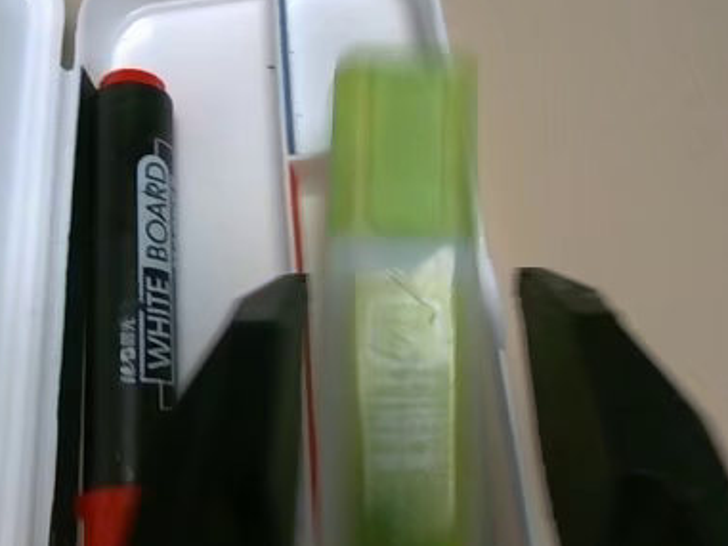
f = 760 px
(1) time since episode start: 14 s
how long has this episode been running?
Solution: It has been running for 14 s.
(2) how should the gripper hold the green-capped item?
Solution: Close gently on its sides and keep it steady while lifting it clear of the tray.
(3) closest to cam between pixel (255,535) and the point located at (398,310)? Reply in plain English.
Solution: Pixel (255,535).
(4) which is deeper pixel (65,84) or pixel (94,277)
Reply in plain English.
Solution: Probably pixel (65,84).
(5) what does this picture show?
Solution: A gripper's two dark fingers are on either side of a blurry green-capped item, with a black and red whiteboard marker lying in a white tray beside it.
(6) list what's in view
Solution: whiteboard marker, green-capped item, white tray, gripper fingers, tan surface
